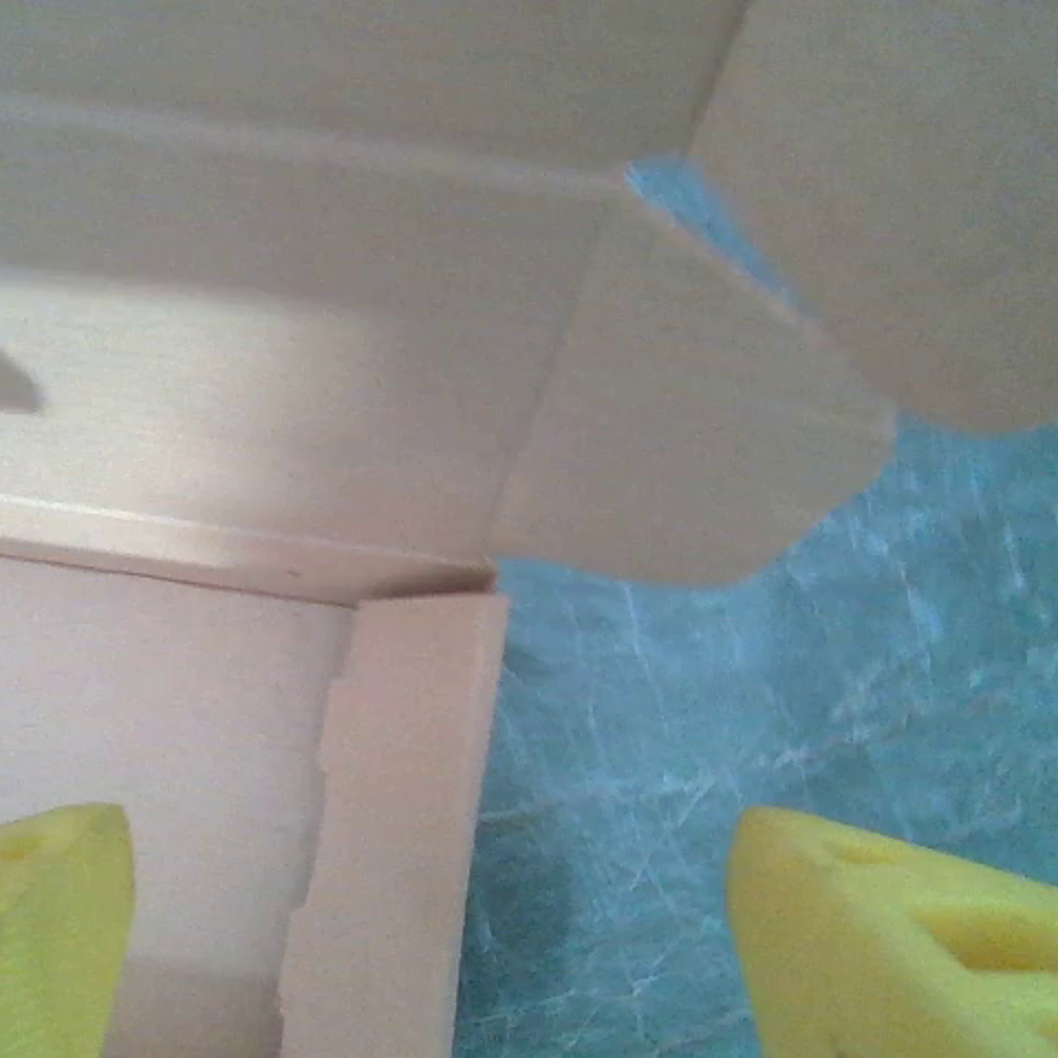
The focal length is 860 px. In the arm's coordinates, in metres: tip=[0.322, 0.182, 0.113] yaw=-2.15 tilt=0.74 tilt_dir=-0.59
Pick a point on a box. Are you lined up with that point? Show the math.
Box: at (168, 342)
Going straight down, the gripper lands at: (426, 810)
Gap right in the picture: about -0.029 m
Gap up in the picture: about 0.052 m
Picture right, in the arm's axes = (cos(yaw), sin(yaw)) = (cos(-2.15), sin(-2.15)) = (-0.547, -0.837)
Picture up, in the arm's axes = (-sin(yaw), cos(yaw)) = (0.837, -0.547)
Move = gap right * picture right + gap up * picture up = -0.029 * (-0.547, -0.837) + 0.052 * (0.837, -0.547) = (0.059, -0.004) m
New position = tip + move = (0.322, 0.182) + (0.059, -0.004) = (0.381, 0.178) m
Distance to move = sqrt(0.059^2 + (-0.004)^2) = 0.059 m
Lined up (within 0.02 m)? 0.059 >= 0.02, so no
